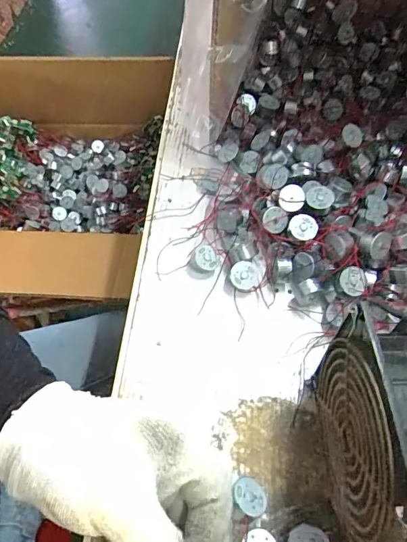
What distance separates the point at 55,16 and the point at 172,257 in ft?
7.100

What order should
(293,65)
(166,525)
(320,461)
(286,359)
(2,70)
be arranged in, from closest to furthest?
(166,525) < (320,461) < (286,359) < (293,65) < (2,70)

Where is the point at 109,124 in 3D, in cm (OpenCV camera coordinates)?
(-17.1, -26.7, 75.7)

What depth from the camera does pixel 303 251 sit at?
1.183 ft

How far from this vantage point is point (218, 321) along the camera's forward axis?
352 mm

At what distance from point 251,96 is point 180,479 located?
0.391 metres

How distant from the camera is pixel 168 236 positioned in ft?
1.296

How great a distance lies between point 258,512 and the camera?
0.843 feet

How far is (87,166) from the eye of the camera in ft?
2.431

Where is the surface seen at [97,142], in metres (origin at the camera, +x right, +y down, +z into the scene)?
(-0.197, -0.237, 0.768)

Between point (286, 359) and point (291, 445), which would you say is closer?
point (291, 445)

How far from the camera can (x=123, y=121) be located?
750 millimetres

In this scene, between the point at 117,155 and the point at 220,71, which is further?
the point at 117,155

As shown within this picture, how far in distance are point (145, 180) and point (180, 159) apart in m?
0.224

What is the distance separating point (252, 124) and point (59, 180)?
399 mm

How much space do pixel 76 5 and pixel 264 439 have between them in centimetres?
242.9

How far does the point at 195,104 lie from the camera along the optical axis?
45.7 cm

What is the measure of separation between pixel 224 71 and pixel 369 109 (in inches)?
7.74

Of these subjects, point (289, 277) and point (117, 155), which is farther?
point (117, 155)

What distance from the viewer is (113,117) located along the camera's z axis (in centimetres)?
74.6

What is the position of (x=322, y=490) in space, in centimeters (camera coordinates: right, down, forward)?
(8.0, 14.7, 27.9)

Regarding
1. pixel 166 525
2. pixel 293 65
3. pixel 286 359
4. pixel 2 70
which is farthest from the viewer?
pixel 2 70

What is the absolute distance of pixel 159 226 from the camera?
0.402 metres
